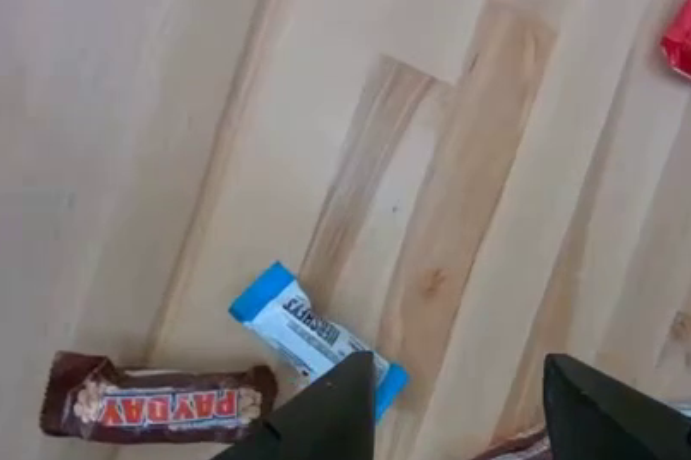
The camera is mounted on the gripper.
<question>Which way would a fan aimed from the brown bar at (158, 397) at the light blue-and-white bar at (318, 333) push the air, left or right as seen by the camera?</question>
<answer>right</answer>
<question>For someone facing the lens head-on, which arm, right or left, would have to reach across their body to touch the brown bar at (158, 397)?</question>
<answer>left</answer>
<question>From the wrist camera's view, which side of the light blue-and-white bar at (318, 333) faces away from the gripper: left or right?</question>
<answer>left</answer>
